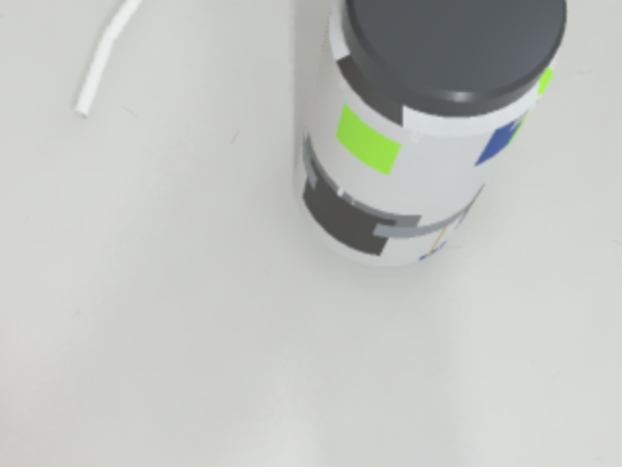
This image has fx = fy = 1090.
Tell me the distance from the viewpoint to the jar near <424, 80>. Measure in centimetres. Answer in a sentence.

That's 33.7 cm.

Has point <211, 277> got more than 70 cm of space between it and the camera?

No.

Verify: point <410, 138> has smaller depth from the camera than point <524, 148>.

Yes.

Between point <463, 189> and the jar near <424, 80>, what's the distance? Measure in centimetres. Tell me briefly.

About 7.5 cm, straight-line.

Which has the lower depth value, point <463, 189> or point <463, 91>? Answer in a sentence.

The nearer one is point <463, 91>.

